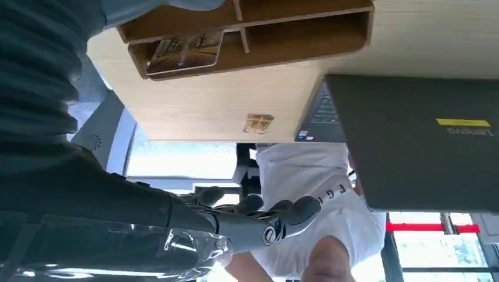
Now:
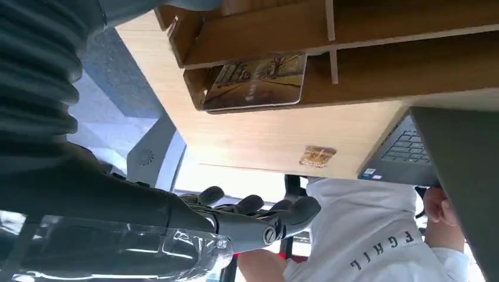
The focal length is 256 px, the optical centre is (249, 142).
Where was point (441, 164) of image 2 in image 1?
[342, 117]
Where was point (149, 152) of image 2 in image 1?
[95, 137]
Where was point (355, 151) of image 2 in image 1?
[289, 116]
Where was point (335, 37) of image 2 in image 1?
[242, 18]
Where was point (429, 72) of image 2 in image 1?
[309, 43]
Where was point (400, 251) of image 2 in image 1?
[335, 201]
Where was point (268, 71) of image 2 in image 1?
[194, 44]
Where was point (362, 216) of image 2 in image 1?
[303, 176]
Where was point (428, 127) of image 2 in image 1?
[336, 90]
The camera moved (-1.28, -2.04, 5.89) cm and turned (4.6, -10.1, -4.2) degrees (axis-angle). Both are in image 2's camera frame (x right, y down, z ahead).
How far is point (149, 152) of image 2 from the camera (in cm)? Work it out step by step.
In image 1: (95, 137)
Lens distortion: small
With the camera's turn undone = (95, 137) rotated by (-4.6, 10.1, 4.2) degrees = (151, 148)
Parallax in y = 148 - 152 = -4 px, too small to triangulate
Depth: about 139.1 cm
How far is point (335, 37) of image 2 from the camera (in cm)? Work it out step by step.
In image 1: (242, 18)
Lens distortion: small
With the camera's turn undone = (242, 18) rotated by (-4.6, 10.1, 4.2) degrees = (295, 42)
Parallax in x = 295 - 335 = -40 px
Pixels from centre = 295 - 249 = 46 px
Depth = (focal length * move right - pixels from centre * move ahead) / parallax = (256 * (-1.28) - 46 * 5.89) / (-40) = (-327.68 - 270.94) / (-40) = -598.62 / (-40) = 15.0 cm
